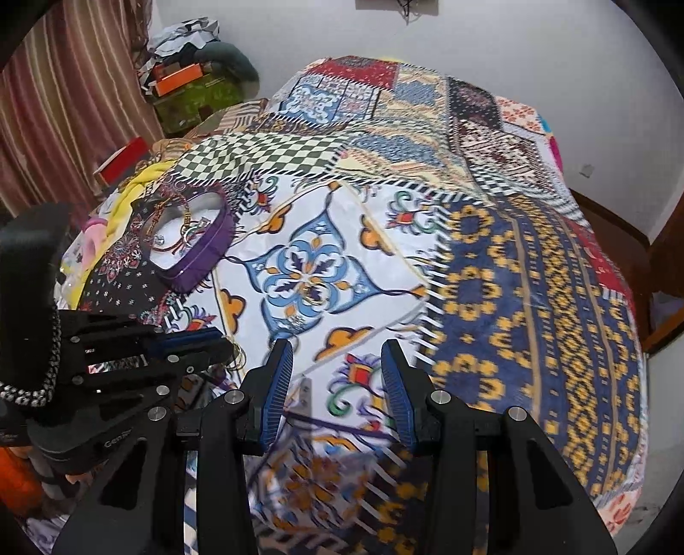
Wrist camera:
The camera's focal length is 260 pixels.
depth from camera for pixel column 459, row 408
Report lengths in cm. 6.8
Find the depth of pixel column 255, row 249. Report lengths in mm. 231
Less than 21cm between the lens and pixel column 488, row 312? Yep.
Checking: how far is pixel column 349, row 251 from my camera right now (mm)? 209
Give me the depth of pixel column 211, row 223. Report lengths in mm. 209
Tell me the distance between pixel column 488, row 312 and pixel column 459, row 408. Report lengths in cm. 9.5
